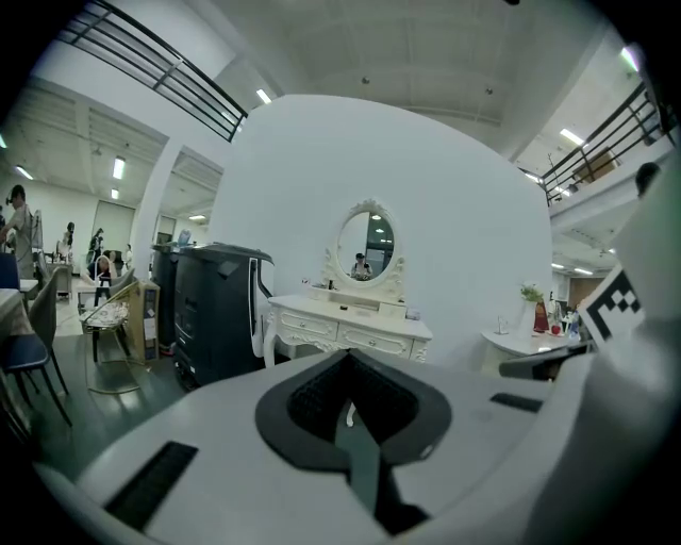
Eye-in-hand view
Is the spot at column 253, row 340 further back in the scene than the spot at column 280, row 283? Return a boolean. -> False
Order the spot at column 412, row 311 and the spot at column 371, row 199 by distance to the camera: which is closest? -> The spot at column 412, row 311.
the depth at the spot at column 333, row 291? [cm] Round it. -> 119 centimetres.
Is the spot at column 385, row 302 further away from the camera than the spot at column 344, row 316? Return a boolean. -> True
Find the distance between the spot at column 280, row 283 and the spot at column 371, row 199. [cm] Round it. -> 108 centimetres.
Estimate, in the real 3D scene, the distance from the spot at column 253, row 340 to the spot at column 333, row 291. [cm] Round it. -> 70 centimetres.
